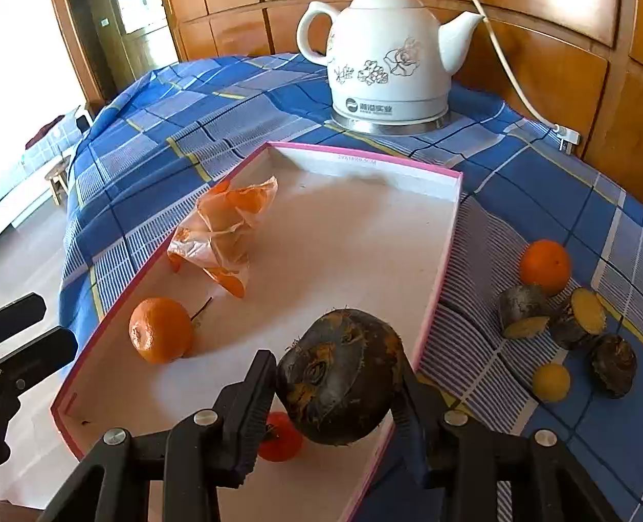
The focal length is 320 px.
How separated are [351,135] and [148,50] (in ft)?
14.127

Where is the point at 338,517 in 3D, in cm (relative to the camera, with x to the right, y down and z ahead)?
(0.7, 12.3, 11.4)

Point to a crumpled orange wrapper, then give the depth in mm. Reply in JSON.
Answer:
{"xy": [223, 228], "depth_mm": 193}

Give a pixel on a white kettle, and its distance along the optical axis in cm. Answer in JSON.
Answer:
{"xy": [387, 54], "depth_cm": 26.3}

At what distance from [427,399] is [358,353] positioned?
2.6cm

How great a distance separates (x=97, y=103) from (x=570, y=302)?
2.799 meters

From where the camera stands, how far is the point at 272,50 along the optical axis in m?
0.697

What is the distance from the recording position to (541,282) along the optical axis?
0.166 m

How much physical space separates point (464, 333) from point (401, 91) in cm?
25.4

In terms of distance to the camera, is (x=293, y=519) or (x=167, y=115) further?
(x=167, y=115)

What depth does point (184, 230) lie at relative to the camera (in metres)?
0.193

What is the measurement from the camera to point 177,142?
0.369 meters

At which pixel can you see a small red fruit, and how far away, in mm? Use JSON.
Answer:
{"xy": [279, 438], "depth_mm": 123}

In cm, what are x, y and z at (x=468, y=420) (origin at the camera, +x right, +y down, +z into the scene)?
(4.0, 4.3, 7.2)

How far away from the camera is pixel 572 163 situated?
0.280 m

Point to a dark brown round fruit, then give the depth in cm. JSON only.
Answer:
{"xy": [341, 377], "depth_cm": 8.6}

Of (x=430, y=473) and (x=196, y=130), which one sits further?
(x=196, y=130)

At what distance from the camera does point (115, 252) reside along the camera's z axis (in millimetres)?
262

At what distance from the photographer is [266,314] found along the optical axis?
0.645 ft

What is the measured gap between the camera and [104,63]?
8.425 ft

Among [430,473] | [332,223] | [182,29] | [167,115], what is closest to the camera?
[430,473]

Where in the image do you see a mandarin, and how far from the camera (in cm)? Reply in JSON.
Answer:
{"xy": [159, 331], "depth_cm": 15.8}
